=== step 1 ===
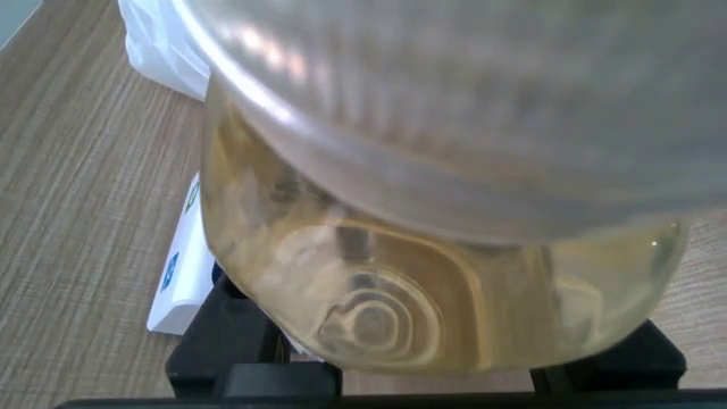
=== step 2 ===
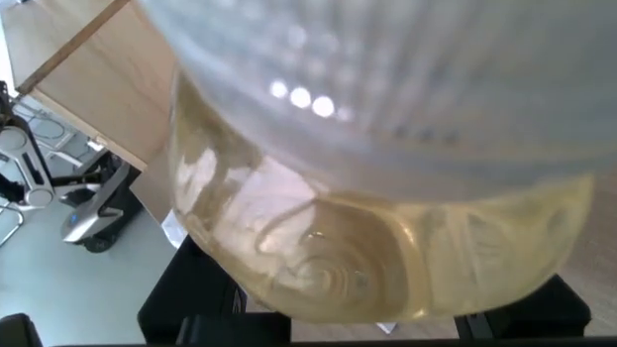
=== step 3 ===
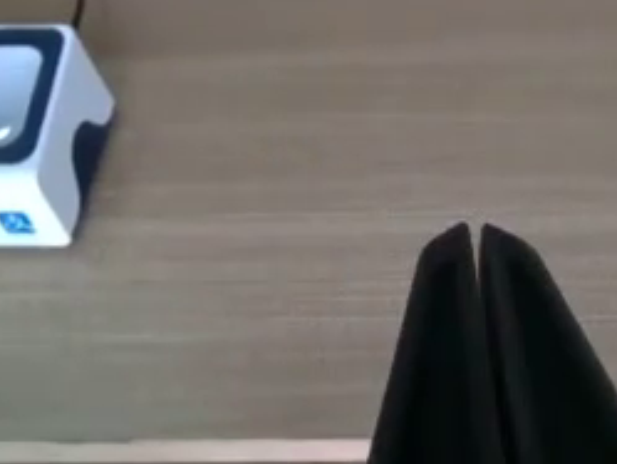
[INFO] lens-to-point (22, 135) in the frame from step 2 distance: 57.6 inches
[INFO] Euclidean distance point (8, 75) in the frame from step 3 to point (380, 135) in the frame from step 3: 8.3 inches
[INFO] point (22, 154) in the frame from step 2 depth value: 59.5 inches
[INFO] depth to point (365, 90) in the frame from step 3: 20.0 inches
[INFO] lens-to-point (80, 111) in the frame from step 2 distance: 25.5 inches
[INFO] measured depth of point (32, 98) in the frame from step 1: 7.6 inches
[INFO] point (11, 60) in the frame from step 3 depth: 19.2 inches
